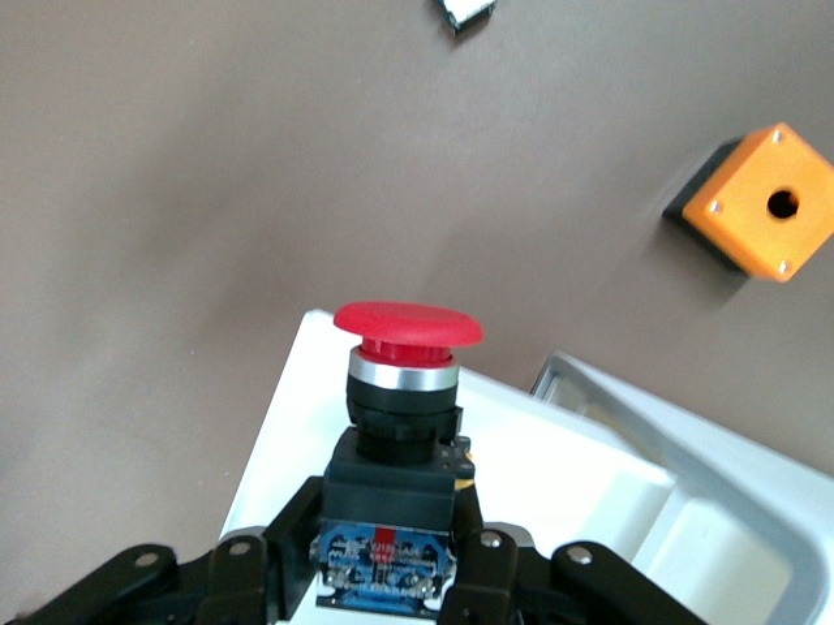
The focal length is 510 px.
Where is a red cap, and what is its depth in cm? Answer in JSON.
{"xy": [407, 335], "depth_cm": 12.3}
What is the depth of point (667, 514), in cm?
21.8
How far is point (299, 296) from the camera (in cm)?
41.1
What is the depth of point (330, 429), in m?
0.257
